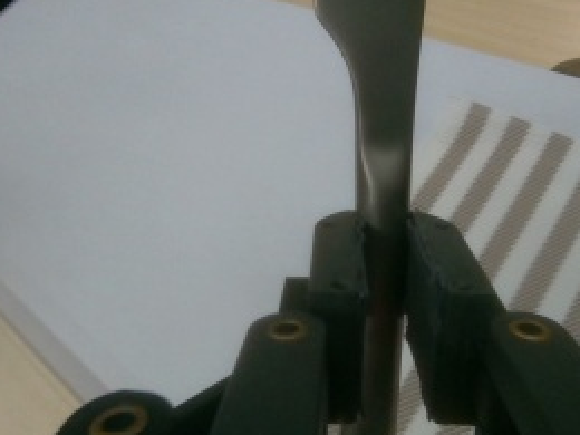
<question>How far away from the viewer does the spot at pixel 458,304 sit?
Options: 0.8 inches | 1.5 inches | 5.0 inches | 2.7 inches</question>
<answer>2.7 inches</answer>
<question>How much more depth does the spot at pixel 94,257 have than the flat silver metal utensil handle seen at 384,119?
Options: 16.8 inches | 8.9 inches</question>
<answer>8.9 inches</answer>
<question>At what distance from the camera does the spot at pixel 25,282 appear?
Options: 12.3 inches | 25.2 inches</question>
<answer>12.3 inches</answer>
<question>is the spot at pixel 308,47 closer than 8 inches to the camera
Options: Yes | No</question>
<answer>No</answer>
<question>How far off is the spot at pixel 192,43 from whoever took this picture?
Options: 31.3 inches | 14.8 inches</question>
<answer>14.8 inches</answer>
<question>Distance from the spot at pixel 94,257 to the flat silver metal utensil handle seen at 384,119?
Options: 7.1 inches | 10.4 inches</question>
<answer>10.4 inches</answer>
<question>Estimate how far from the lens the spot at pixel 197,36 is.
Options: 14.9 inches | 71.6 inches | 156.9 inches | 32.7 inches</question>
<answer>14.9 inches</answer>
